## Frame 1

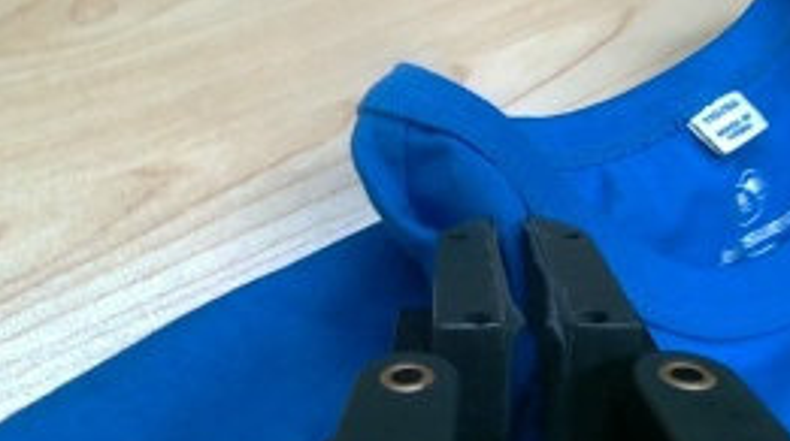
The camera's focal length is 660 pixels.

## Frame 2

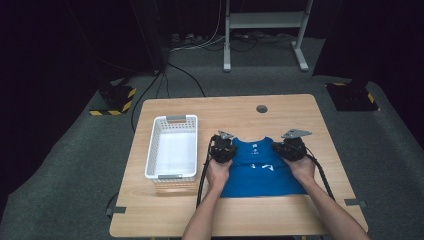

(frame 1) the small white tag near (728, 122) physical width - 1.2 centimeters
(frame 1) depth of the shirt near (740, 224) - 15.6 centimeters
